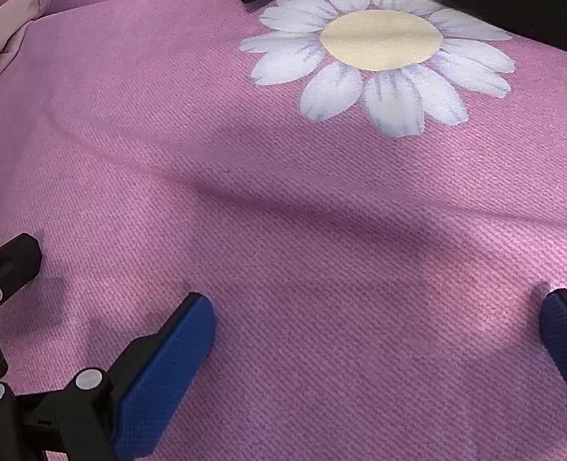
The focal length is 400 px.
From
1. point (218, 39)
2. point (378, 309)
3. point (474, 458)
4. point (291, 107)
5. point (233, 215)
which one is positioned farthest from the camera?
point (218, 39)

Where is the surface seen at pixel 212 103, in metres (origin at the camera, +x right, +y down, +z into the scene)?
(-0.035, -0.059, 0.181)

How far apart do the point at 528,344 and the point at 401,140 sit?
0.292ft

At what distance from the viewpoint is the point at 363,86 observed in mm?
168

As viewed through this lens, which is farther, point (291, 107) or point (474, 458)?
point (291, 107)

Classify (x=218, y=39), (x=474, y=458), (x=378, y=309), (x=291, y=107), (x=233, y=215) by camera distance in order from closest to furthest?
(x=474, y=458)
(x=378, y=309)
(x=233, y=215)
(x=291, y=107)
(x=218, y=39)

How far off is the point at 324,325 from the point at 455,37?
0.159 metres

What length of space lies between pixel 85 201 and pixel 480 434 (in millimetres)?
176

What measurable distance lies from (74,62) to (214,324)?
22.7cm

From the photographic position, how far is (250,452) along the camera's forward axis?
0.339 feet

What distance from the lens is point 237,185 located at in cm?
14.9

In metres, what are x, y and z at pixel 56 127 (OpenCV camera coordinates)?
(-0.138, -0.054, 0.203)

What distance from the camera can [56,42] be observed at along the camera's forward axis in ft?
0.872

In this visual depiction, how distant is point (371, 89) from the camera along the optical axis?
16.6 cm

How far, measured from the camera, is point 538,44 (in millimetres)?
163

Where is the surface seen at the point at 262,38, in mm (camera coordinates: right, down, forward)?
(-15, -104, 203)

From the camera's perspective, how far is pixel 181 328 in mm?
101

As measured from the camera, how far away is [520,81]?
152 mm

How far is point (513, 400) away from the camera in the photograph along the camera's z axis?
9.3 centimetres

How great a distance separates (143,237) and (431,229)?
10.6 cm

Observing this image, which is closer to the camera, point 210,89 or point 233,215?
point 233,215

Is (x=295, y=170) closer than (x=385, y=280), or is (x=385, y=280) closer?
(x=385, y=280)

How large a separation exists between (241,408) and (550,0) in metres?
0.228
